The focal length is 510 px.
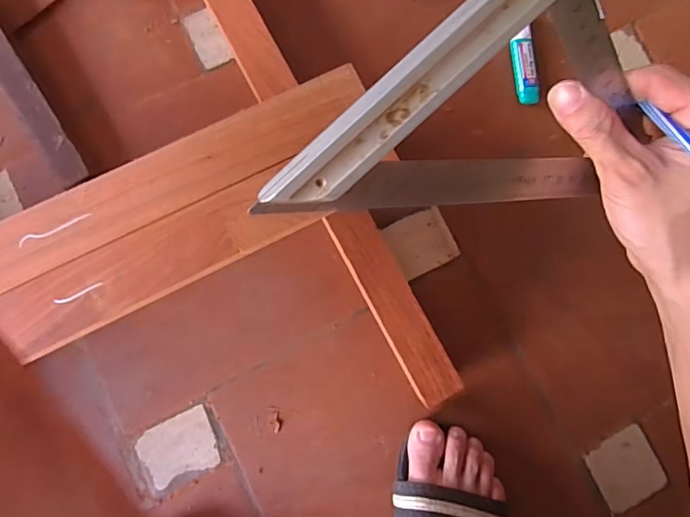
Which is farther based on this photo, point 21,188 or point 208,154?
point 21,188

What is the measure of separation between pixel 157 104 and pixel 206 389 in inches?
11.73

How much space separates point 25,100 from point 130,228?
197 mm

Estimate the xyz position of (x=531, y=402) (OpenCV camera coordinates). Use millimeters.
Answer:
(194, 145, 549)

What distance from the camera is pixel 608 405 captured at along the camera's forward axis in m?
0.554

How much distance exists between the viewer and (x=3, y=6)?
0.510 meters

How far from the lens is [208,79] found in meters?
0.532

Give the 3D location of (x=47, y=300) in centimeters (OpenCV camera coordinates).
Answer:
(-23.8, 3.1, 42.2)

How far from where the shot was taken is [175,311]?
20.80 inches

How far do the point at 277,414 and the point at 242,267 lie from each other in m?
0.150

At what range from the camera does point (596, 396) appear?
55.4 centimetres

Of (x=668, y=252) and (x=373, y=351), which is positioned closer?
(x=668, y=252)

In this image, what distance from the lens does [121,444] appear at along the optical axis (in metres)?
0.527

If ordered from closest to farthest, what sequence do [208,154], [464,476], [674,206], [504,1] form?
[504,1] < [674,206] < [208,154] < [464,476]

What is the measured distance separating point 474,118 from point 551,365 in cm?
27.3

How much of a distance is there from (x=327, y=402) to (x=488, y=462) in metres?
0.165

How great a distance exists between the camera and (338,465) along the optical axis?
0.537 meters

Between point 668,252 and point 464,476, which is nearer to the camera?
point 668,252

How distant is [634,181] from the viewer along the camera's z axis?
0.851 ft

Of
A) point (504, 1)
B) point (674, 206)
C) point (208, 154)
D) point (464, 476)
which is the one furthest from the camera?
point (464, 476)

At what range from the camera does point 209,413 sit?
0.532m

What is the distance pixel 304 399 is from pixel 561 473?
10.84 inches

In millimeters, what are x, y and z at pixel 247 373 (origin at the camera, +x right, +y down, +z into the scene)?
(-97, 111, 532)
